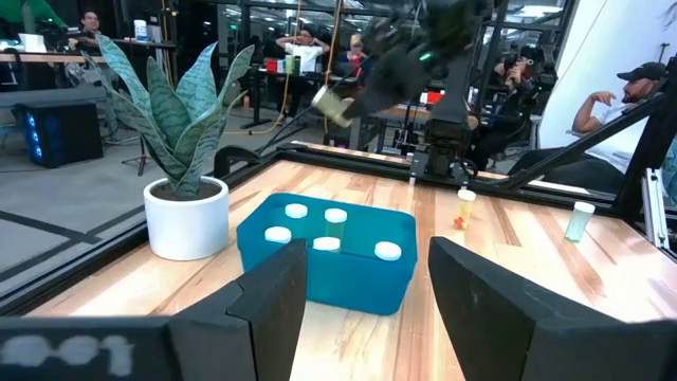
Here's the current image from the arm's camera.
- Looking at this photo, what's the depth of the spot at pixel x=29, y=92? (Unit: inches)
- 125.0 in
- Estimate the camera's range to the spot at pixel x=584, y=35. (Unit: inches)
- 136.2 in
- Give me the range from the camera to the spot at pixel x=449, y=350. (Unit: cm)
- 32.2 cm
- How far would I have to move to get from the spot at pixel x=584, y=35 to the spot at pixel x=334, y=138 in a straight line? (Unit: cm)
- 283.7 cm
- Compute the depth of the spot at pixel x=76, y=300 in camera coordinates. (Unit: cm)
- 33.0 cm
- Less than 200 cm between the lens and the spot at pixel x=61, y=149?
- no
